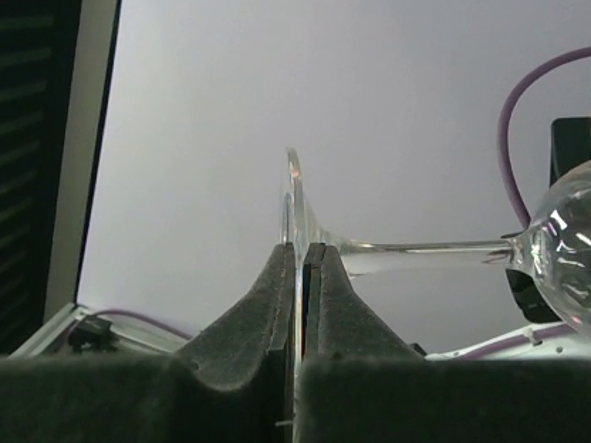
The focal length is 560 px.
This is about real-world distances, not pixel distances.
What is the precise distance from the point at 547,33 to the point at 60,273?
3.202 metres

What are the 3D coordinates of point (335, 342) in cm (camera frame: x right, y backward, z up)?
(0.6, -8.2, -1.8)

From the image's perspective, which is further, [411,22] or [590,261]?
[411,22]

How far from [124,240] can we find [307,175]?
1.078ft

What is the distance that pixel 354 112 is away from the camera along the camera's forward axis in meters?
0.728

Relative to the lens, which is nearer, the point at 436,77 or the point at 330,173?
the point at 436,77

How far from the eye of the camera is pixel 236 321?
9.4cm

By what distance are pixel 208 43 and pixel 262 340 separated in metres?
0.711

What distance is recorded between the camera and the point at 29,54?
254.7 cm

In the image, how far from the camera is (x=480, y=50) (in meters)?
0.656

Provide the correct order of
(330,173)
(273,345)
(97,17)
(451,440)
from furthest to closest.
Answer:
(97,17) > (330,173) > (273,345) > (451,440)

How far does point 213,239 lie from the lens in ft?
2.836

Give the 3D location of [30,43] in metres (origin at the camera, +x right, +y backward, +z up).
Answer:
(-1.190, -2.524, 0.804)

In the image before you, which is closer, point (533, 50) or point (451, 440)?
point (451, 440)

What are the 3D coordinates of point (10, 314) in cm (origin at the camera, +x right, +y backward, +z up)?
(-153.7, -314.5, -49.8)

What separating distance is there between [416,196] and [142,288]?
0.477m

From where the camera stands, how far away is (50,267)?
332.2cm

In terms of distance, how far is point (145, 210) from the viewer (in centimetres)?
87.4

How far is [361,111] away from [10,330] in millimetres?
3054

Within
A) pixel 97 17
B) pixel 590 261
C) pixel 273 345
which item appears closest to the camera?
pixel 273 345

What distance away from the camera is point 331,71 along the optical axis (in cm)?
71.3

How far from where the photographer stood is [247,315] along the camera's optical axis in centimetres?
9.6

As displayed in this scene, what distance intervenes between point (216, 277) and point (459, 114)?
44.7 centimetres
